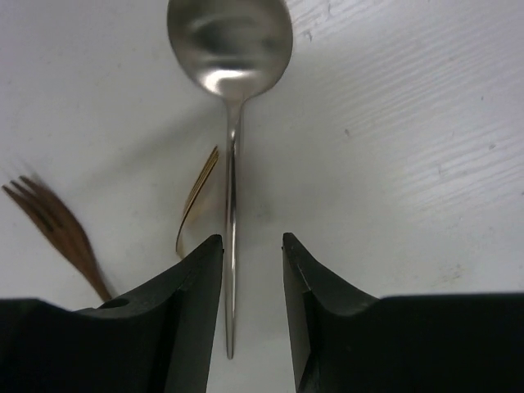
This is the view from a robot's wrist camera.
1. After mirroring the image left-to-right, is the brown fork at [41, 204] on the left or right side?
Right
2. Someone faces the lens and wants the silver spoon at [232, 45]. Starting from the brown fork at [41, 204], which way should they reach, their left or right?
Left
